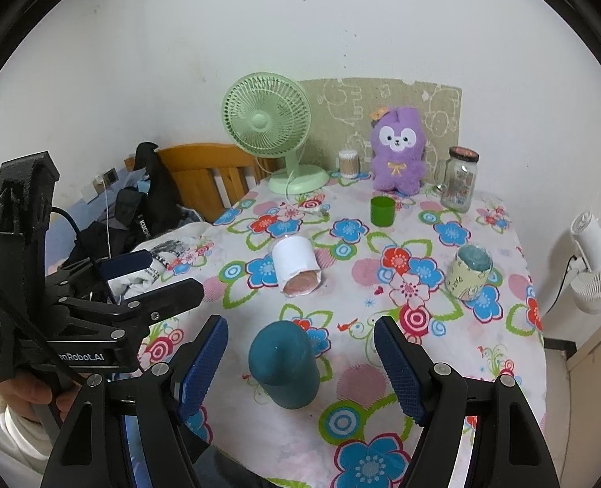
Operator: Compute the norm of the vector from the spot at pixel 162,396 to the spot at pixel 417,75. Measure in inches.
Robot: 27.7 in
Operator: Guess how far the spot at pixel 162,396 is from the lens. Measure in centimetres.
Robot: 5.9 cm
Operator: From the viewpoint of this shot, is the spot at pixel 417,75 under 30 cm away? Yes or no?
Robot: no
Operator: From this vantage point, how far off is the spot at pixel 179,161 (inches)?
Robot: 36.6 in
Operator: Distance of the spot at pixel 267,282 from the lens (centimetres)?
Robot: 40.7 cm
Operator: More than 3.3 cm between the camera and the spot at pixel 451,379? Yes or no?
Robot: yes
